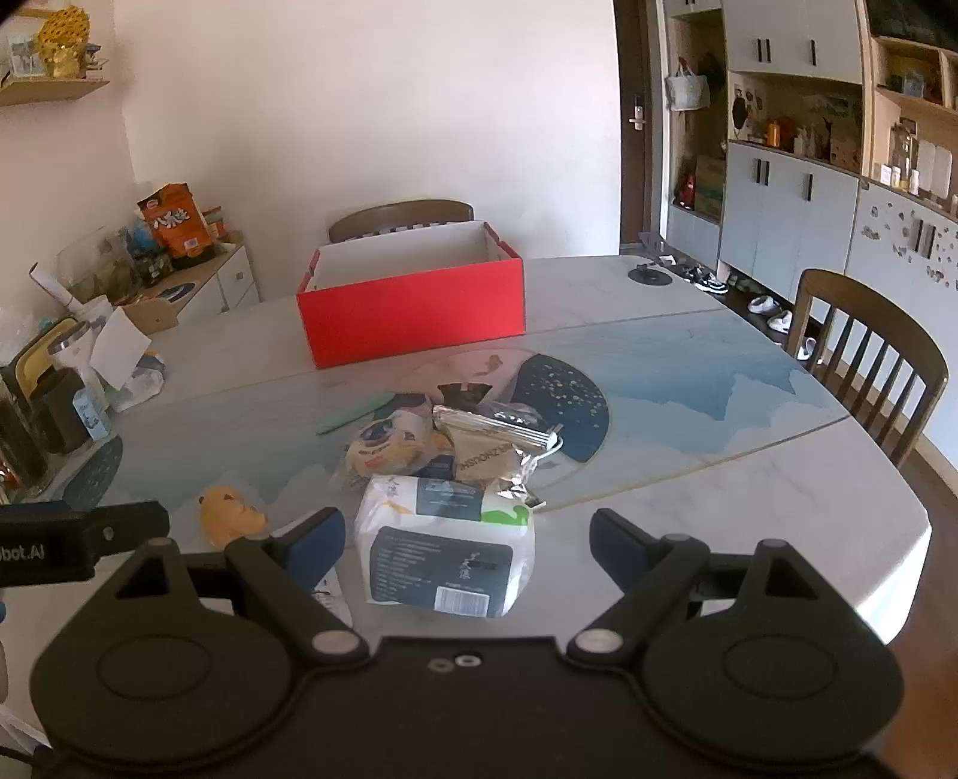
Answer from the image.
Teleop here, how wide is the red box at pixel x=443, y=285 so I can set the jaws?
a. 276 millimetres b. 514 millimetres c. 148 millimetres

a

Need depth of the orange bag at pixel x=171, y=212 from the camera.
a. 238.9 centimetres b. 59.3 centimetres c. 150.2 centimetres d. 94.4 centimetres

d

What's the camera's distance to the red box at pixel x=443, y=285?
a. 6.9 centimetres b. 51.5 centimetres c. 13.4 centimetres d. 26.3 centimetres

b

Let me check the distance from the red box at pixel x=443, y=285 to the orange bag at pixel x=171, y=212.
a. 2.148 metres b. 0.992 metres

b

